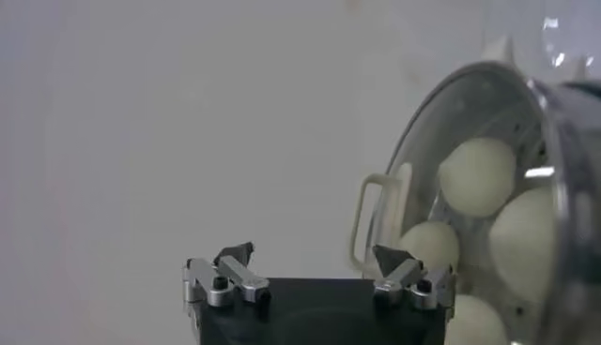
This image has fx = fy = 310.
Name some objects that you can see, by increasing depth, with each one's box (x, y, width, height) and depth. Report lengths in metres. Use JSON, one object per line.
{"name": "metal steamer pot", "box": [349, 62, 252, 283], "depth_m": 0.167}
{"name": "white steamed bun", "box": [444, 295, 65, 50], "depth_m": 0.244}
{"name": "white steamed bun", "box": [439, 138, 77, 79], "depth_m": 0.283}
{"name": "white steamed bun", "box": [398, 221, 61, 49], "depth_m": 0.326}

